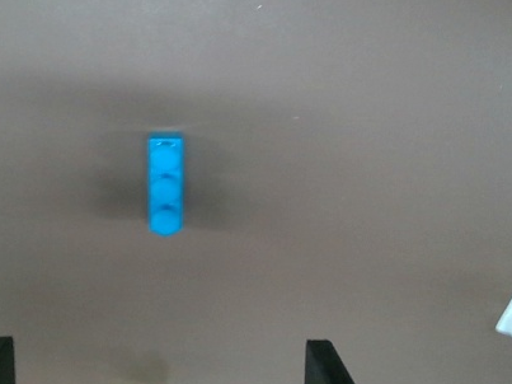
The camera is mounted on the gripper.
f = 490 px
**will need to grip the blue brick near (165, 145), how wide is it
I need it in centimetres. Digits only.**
3.2

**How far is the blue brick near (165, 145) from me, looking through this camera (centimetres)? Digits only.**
46.3

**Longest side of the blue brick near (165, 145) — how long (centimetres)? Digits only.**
9.7

